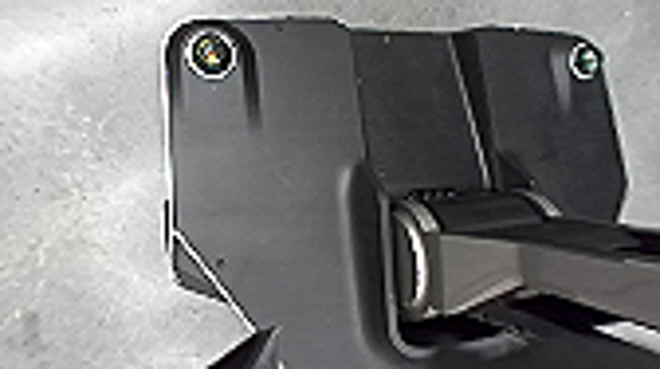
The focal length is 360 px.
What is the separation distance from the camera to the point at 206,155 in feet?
1.315

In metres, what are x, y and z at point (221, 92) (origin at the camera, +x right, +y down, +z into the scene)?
(-0.124, -0.107, 0.410)

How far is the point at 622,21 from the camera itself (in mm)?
976

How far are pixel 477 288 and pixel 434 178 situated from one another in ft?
0.672

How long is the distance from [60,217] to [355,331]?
584 millimetres

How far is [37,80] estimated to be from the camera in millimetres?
634

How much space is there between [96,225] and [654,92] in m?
1.435

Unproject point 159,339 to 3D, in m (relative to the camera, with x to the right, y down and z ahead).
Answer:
(-0.328, 0.298, 0.684)

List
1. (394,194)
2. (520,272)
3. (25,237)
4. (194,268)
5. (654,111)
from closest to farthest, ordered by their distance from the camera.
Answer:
(520,272) < (194,268) < (394,194) < (25,237) < (654,111)

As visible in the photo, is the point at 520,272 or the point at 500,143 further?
the point at 500,143

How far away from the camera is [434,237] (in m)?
0.343

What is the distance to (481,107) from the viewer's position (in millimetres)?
512

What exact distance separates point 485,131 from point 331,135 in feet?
0.755

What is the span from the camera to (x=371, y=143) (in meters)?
0.478

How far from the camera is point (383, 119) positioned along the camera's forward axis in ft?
1.616

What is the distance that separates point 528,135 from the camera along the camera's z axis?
506 mm

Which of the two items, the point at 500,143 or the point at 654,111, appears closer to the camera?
the point at 500,143

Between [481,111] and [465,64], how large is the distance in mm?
79

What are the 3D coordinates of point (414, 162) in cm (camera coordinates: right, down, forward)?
(11.6, -3.0, 48.8)

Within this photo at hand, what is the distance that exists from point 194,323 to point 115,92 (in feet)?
1.529

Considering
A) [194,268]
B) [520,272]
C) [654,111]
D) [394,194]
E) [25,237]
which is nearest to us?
[520,272]

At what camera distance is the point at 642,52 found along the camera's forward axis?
996 mm

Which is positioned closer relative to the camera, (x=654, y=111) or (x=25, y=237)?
(x=25, y=237)
